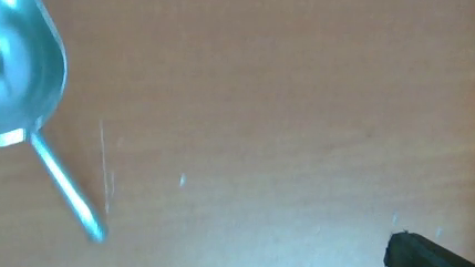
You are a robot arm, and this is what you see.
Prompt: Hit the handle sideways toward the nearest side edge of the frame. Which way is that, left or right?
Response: Left

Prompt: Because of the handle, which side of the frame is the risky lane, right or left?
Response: Left

